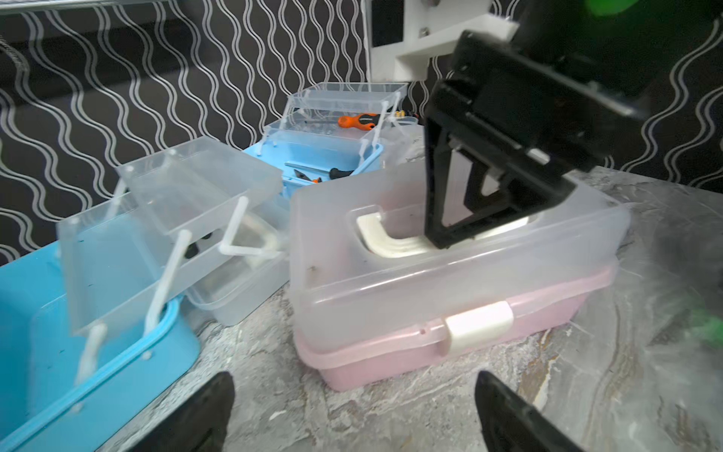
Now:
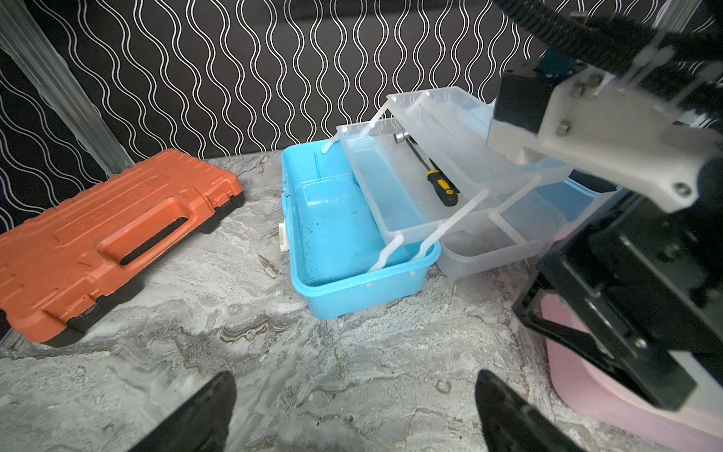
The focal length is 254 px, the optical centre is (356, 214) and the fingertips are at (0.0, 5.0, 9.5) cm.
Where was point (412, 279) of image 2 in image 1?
[161, 359]
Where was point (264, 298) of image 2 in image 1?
out of view
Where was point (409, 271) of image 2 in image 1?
[136, 356]
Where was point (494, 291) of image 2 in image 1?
[279, 313]
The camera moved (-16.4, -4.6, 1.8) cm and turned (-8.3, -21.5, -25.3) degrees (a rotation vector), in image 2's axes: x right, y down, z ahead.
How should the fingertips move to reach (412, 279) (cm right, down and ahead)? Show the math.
Same point in image 1: (161, 359)
Lens distortion: small
With the camera's turn undone = (161, 359) rotated by (8.3, 21.5, 25.3) degrees = (262, 237)
Parallax in x = 262 - 412 = -150 px
Pixels from centre = 262 - 356 = -94 px
Depth = (focal length * move right - pixels from centre * move ahead) / parallax = (254 * (-16.4) - (-94) * 1.8) / (-150) = (-4165.6 - (-169.2)) / (-150) = -3996.4 / (-150) = 26.6 cm
Right of the camera ~ 5.9 cm
Down from the camera ~ 6.4 cm
Offset = (right, down, depth) - fingertips = (5.9, 6.4, 26.6) - (0.0, 5.0, 9.5) = (5.9, 1.4, 17.1) cm
Is that point where the fingertips would close? no
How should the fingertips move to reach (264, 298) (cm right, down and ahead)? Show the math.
Same point in image 1: out of view, so can't triangulate
Depth by eye ~ 31.0 cm
Right of the camera ~ -11.2 cm
Down from the camera ~ 9.7 cm
Offset = (right, down, depth) - fingertips = (-11.2, 9.7, 31.0) - (0.0, 5.0, 9.5) = (-11.2, 4.7, 21.5) cm
Is that point where the fingertips would close? no
